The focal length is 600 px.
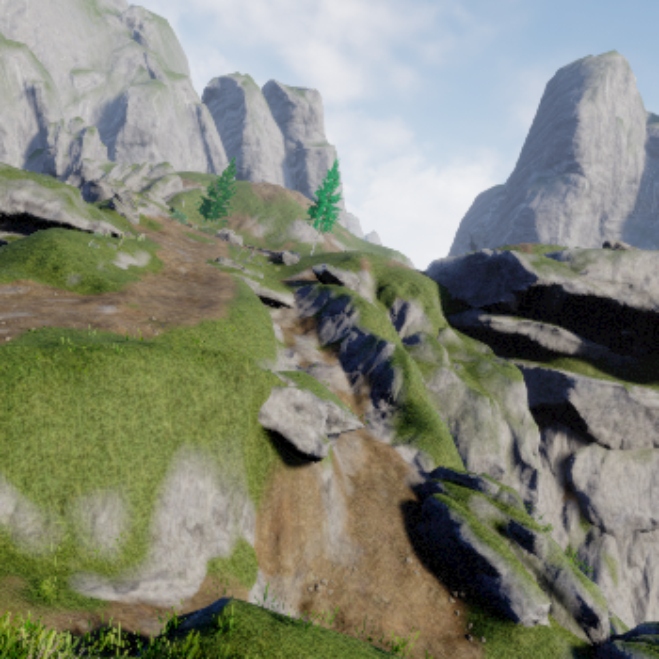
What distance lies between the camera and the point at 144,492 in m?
19.6

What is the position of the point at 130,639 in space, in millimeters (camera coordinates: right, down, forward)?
(-5224, 8120, 15008)

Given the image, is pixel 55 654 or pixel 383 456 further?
pixel 383 456

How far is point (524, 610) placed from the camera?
2393 cm

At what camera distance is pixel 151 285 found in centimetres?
3623

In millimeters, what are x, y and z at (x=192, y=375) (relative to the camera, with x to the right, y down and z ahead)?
(-5317, 1787, 22566)

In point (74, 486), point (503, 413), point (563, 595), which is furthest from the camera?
point (503, 413)

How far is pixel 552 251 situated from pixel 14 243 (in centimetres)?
5281

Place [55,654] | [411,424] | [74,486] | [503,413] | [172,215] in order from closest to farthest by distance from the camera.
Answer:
[55,654] < [74,486] < [411,424] < [503,413] < [172,215]

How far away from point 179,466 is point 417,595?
11.2 meters

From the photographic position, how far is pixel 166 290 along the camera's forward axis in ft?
119

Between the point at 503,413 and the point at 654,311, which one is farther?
the point at 654,311

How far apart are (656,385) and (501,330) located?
15.5 metres

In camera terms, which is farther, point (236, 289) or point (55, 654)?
point (236, 289)

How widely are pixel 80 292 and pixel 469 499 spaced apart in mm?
22776

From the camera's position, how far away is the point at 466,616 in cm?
2436

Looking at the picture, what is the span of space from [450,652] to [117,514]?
13.2m

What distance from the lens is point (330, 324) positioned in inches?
1820

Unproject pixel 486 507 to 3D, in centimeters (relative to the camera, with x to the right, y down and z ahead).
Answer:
(686, 806, 2838)

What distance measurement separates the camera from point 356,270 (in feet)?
200

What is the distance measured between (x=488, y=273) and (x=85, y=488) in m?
51.7

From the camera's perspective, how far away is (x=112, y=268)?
119ft

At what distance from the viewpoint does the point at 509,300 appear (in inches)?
2339
